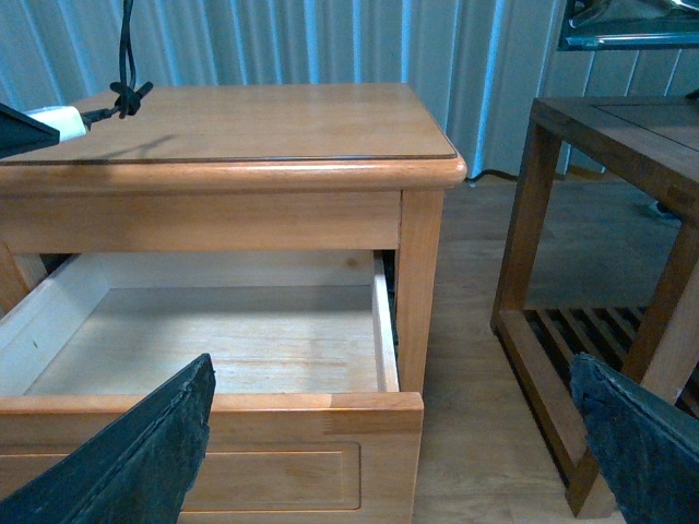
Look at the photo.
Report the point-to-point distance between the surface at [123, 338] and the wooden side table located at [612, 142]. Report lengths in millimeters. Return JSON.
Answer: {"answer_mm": 596}
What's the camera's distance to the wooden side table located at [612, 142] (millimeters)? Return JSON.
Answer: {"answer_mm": 499}
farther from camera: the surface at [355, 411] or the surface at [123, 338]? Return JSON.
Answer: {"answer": "surface at [123, 338]"}
